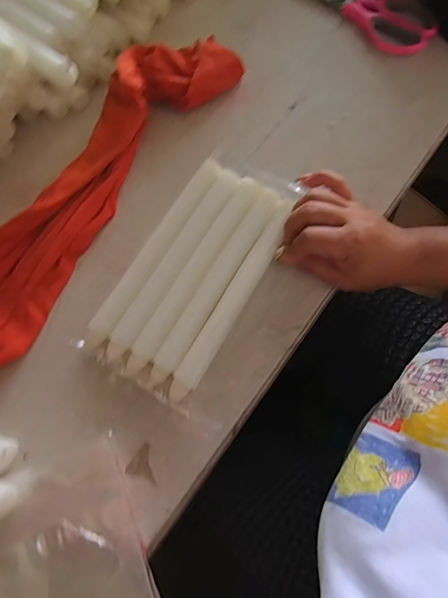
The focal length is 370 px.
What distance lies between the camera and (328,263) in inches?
12.67

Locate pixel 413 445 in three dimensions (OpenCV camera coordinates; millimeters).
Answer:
(121, 93, 236)

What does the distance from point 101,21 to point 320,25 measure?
0.830 feet

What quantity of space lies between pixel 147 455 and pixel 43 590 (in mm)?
116

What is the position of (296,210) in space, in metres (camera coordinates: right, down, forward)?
(0.062, -0.075, 0.307)

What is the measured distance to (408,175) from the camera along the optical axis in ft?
1.188

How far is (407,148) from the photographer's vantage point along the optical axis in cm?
36.9

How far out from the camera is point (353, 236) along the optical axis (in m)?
0.286

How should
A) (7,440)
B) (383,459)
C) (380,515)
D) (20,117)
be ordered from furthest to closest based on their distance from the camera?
1. (20,117)
2. (7,440)
3. (383,459)
4. (380,515)

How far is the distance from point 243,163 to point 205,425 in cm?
25.6

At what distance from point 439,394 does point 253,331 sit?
0.498 feet

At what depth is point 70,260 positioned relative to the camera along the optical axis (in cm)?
37.0

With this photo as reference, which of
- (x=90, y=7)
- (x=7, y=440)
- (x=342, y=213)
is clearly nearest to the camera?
(x=342, y=213)

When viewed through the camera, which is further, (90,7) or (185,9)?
(185,9)

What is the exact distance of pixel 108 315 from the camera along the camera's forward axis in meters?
0.336

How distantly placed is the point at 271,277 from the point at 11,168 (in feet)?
1.003

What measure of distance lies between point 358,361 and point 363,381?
0.026 meters

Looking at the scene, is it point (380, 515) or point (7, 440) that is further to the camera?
point (7, 440)

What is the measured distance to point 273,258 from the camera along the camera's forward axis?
1.108 ft

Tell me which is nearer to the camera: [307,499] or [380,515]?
[380,515]

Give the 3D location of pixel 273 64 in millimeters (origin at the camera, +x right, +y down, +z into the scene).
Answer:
(58, -274, 412)

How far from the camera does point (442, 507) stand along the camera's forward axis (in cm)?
20.5

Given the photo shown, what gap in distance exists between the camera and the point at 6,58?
30.4 cm
